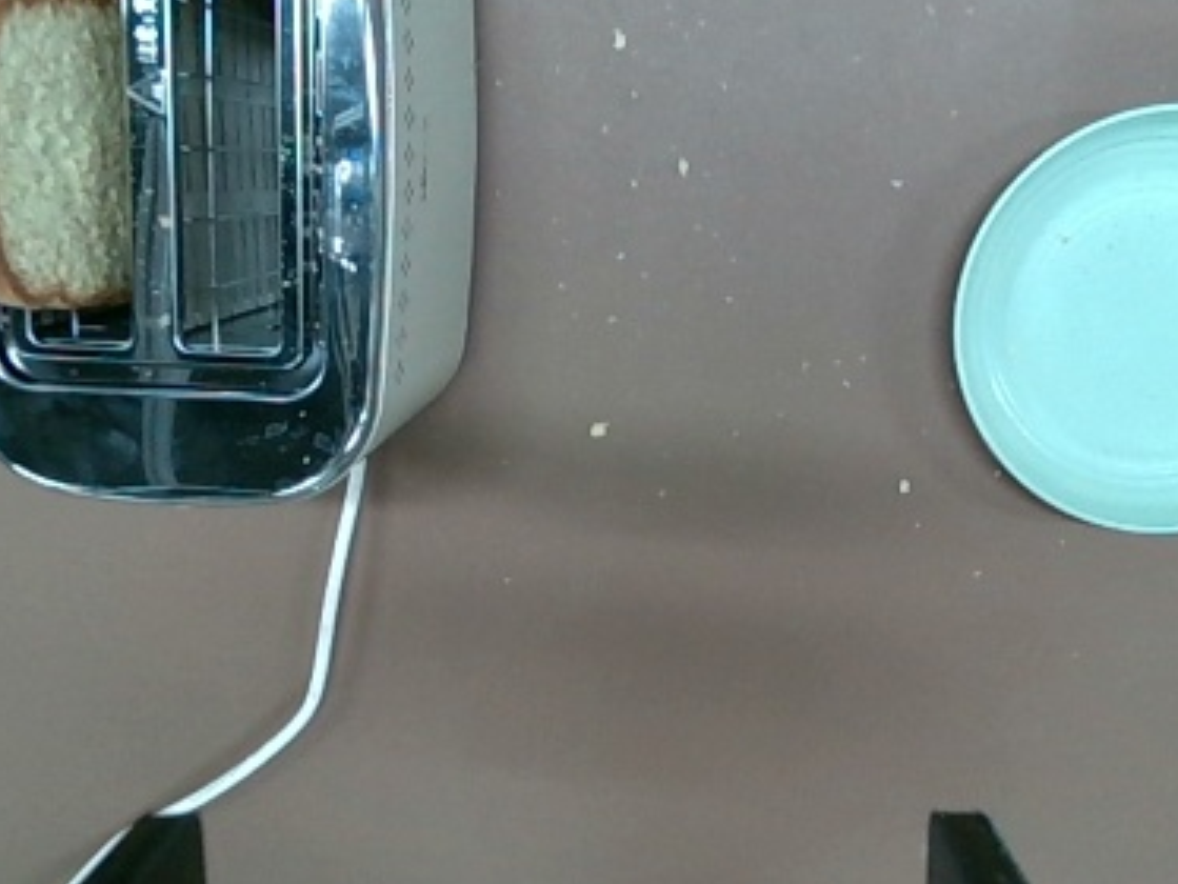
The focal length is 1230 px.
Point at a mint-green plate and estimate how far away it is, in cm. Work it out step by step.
Position in the image: (1176, 282)
Opposite edges: (1173, 105), (1173, 531)
Size in the image = 531 - 105 = 426 px
True size ~ 19.8 cm
Distance = focal length * true size / size in the image = 1230 * 19.8 / 426 = 57.2 cm
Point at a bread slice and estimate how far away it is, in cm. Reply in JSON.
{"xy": [30, 134], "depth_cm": 37.9}
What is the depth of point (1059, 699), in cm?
61.2
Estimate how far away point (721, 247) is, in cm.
58.0
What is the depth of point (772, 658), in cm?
61.4
